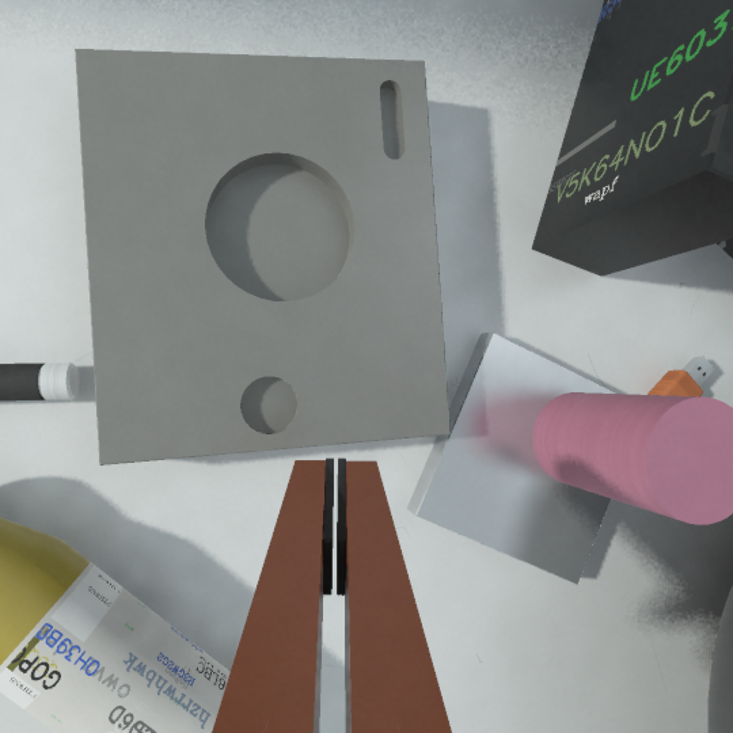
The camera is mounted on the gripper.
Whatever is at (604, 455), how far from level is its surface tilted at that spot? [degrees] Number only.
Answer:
90
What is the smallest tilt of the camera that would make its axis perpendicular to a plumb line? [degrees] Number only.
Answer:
76
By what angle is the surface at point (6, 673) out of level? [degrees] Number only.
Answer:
22
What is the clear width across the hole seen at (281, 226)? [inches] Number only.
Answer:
2
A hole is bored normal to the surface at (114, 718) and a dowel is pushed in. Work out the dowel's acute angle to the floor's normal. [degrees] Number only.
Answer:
3
